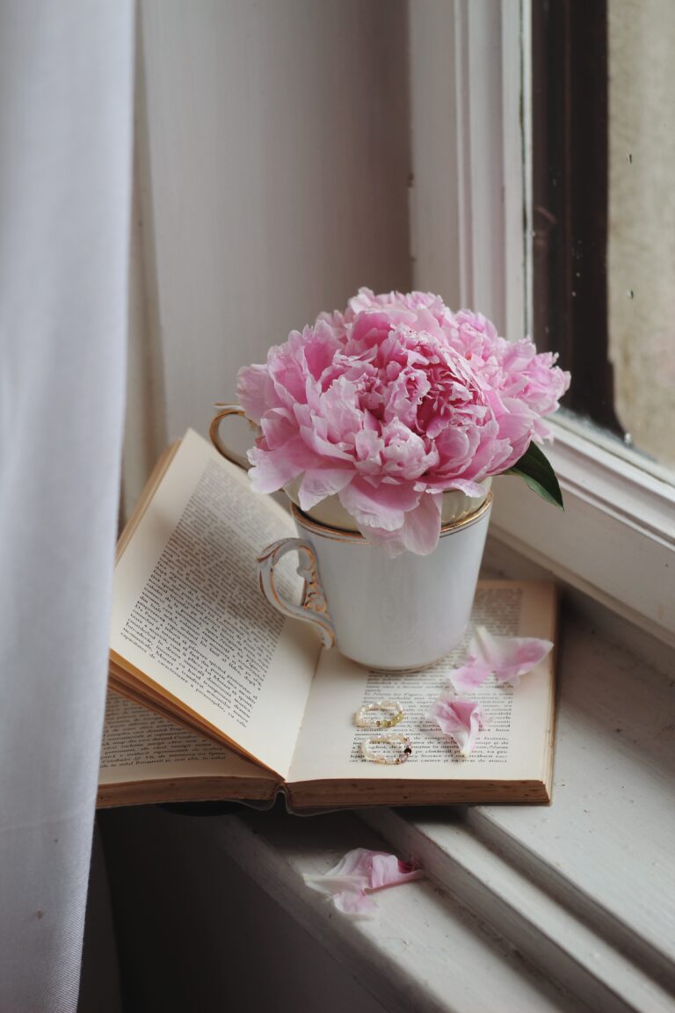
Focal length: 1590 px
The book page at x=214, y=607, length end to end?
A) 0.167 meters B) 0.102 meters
A)
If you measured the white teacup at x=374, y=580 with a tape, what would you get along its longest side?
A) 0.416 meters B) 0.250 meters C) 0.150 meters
C)
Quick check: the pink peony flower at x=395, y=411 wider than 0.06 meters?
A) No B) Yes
B)
